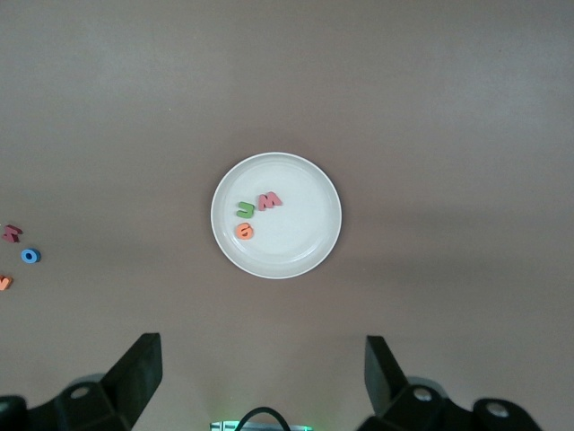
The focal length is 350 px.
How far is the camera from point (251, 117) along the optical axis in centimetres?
51.3

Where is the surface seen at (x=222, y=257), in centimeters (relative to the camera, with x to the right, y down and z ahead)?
(-10.9, 6.6, 57.0)

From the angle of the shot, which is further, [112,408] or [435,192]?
[435,192]

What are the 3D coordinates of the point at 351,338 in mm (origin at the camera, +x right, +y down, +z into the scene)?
(108, 212, 606)

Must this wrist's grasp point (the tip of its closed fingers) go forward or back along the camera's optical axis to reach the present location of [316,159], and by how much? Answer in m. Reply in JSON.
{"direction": "forward", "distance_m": 0.363}

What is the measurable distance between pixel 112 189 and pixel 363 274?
16.73 inches

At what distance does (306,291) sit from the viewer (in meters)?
0.58

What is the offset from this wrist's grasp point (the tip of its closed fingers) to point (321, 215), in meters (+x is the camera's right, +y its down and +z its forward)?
(0.061, -0.061, 0.380)

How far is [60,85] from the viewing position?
50.3cm

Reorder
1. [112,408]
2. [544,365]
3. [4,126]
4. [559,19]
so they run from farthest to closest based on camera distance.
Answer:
[544,365] > [4,126] > [559,19] > [112,408]

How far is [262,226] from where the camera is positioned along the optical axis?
552mm

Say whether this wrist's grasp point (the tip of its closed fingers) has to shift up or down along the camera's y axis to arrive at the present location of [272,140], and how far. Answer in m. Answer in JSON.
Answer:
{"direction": "up", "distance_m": 0.174}

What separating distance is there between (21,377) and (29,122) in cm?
46.4

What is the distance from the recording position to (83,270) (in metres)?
0.58

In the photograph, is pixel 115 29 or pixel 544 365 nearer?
pixel 115 29

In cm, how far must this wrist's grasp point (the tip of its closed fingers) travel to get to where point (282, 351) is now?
48.5

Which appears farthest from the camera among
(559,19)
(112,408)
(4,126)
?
(4,126)

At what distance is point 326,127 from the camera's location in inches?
20.30

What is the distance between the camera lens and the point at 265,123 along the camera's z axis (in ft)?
1.69

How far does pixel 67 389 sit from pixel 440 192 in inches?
21.15

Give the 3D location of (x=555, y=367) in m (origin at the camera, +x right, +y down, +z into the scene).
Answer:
(0.477, 0.270, 0.616)

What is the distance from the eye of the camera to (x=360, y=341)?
0.61m

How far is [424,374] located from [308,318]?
24.0 centimetres

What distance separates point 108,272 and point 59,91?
29.0 centimetres

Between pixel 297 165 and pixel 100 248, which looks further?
pixel 100 248

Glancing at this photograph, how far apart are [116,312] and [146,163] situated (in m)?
0.27

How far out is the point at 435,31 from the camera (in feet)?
1.58
